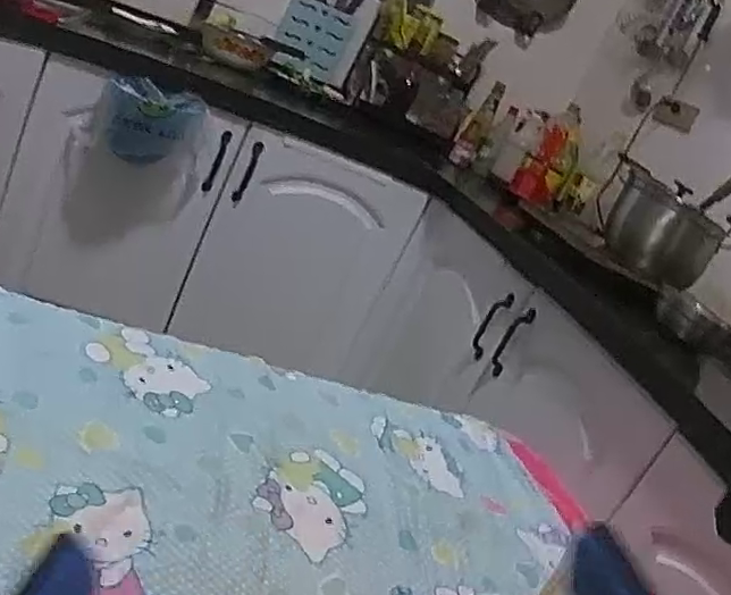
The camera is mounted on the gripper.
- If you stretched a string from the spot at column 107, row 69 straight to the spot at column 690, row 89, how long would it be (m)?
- 1.38 metres
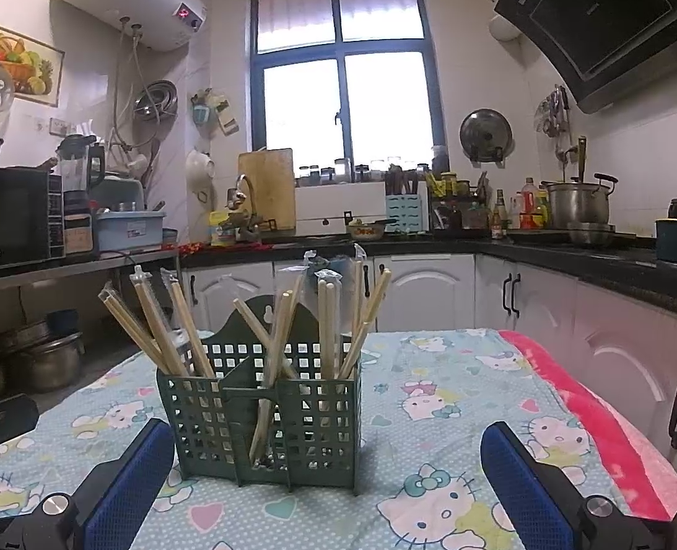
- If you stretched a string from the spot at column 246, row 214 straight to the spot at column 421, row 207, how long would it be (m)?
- 0.91 metres
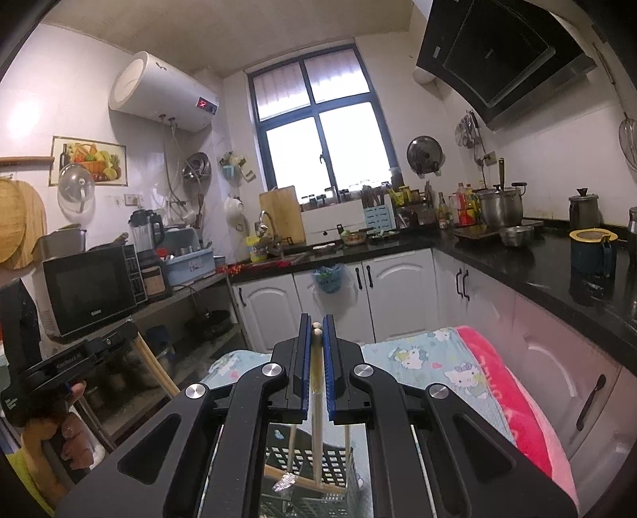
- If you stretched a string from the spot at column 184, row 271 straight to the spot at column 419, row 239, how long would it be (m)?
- 1.32 metres
